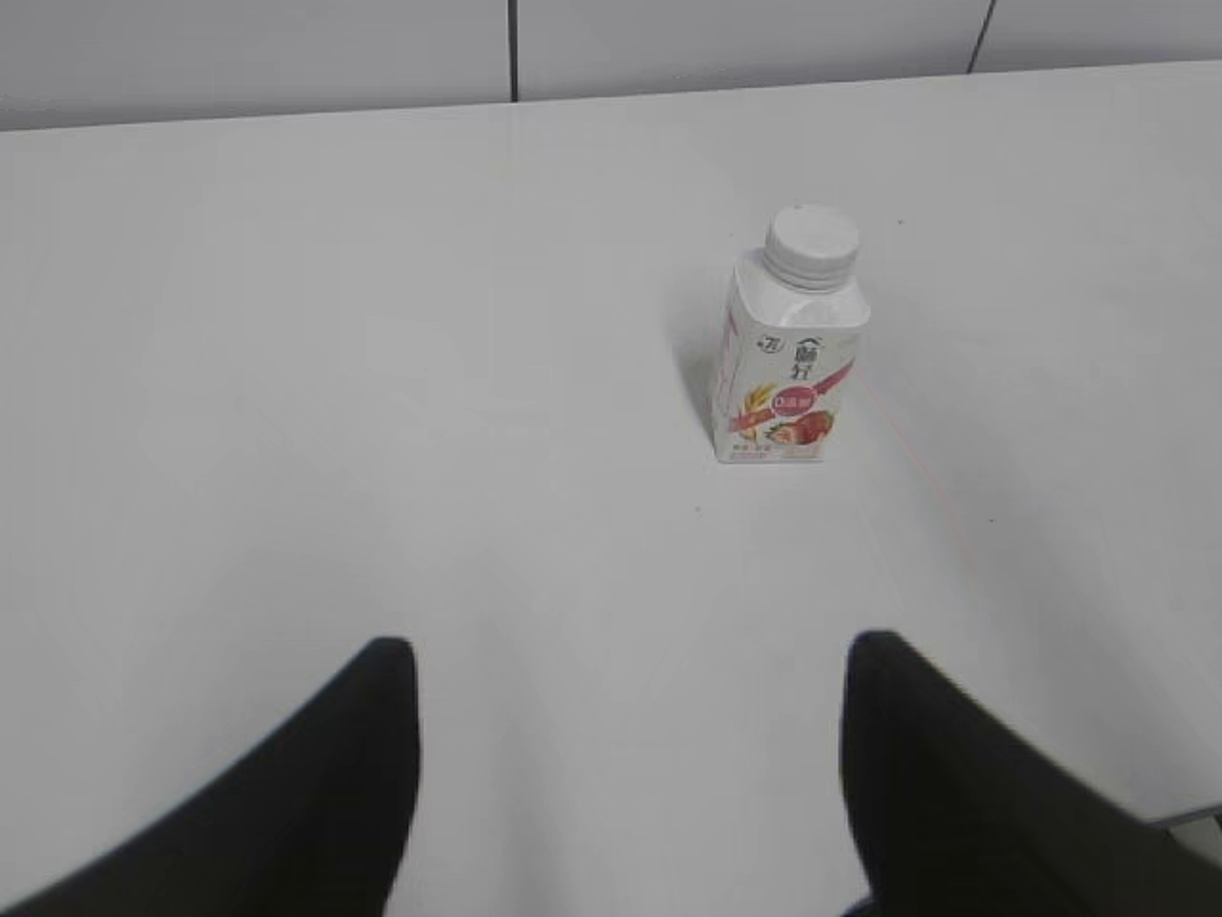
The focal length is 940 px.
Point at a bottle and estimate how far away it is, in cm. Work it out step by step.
Pixel: (785, 365)
Endpoints: (724, 325), (858, 348)
Apparent size = √((858 - 724)² + (348 - 325)²) = 136 px
True size ≈ 5.7 cm
Distance from the camera = focal length × true size / apparent size = 940 × 5.7 / 136 = 39.4 cm
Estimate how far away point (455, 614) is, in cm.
39.6
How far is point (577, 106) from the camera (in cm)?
68.9
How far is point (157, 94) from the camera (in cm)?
65.5
